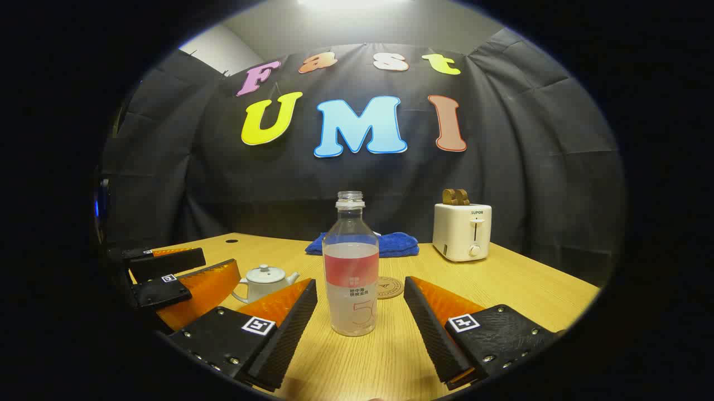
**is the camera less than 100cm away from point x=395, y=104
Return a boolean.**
true

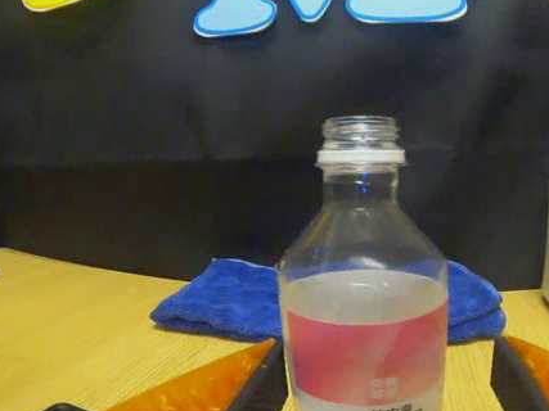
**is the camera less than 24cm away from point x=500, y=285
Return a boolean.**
false

